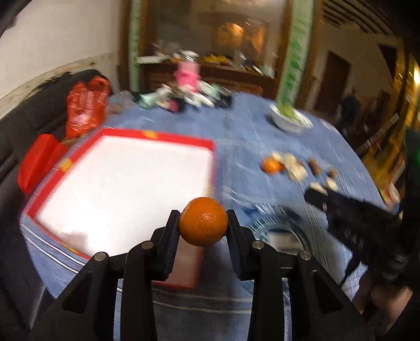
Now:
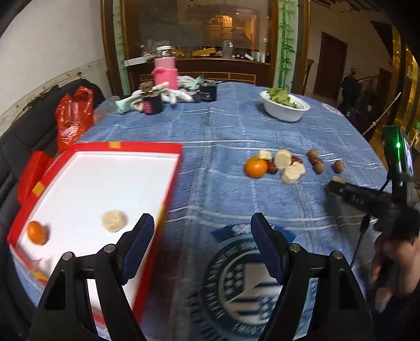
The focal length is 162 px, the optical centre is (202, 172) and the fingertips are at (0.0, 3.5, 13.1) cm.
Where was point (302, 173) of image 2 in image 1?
[304, 174]
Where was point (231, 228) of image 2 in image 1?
[255, 205]
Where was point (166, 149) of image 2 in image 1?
[200, 143]
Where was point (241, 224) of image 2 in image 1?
[262, 204]
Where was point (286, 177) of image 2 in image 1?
[291, 176]
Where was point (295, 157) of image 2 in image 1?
[298, 161]
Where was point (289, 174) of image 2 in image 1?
[294, 173]
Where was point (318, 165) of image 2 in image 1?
[316, 171]
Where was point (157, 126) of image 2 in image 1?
[183, 123]
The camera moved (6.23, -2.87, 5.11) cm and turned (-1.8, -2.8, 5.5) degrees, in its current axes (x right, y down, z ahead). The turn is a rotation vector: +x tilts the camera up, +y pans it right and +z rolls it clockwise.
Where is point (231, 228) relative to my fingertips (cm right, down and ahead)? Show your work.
Match in image 1: (255, 205)
Lens distortion: too large to triangulate
Estimated depth ≈ 18.0 cm
Right of the camera ≈ 3.5 cm
Down from the camera ≈ 6.6 cm
From the fingertips = (right, down, depth) - fingertips = (3.5, 6.6, 18.0) - (0.0, 3.5, 13.1) = (3.5, 3.1, 4.9) cm
Between the fingers? no
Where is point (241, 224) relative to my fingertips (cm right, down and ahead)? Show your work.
Match in image 1: (262, 204)
Lens distortion: too large to triangulate
Estimated depth ≈ 18.3 cm
Right of the camera ≈ 4.7 cm
Down from the camera ≈ 6.3 cm
From the fingertips = (right, down, depth) - fingertips = (4.7, 6.3, 18.3) - (0.0, 3.5, 13.1) = (4.7, 2.8, 5.2) cm
Between the fingers? no
